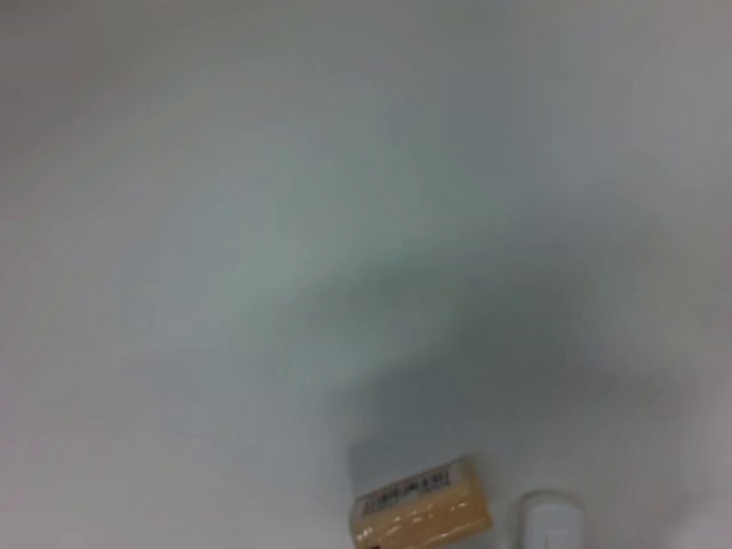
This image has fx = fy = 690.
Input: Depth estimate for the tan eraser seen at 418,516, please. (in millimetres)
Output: Somewhere near 167 millimetres.
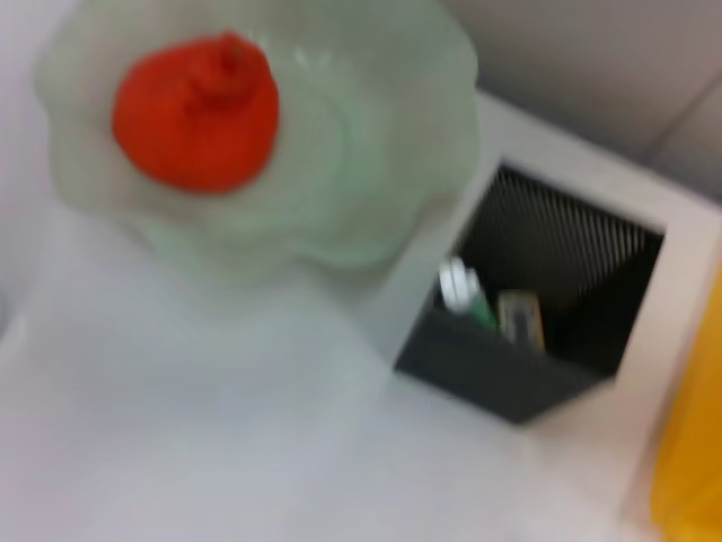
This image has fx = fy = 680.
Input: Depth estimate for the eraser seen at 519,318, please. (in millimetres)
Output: Somewhere near 353 millimetres.
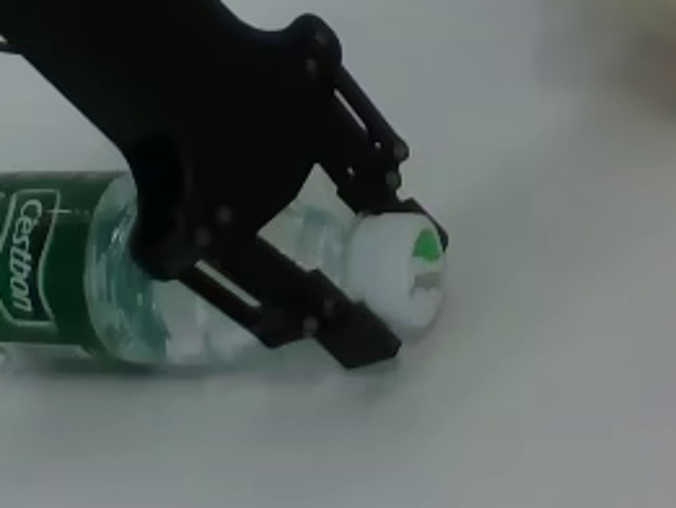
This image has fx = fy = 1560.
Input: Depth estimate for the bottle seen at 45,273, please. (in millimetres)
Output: Somewhere near 459 millimetres.
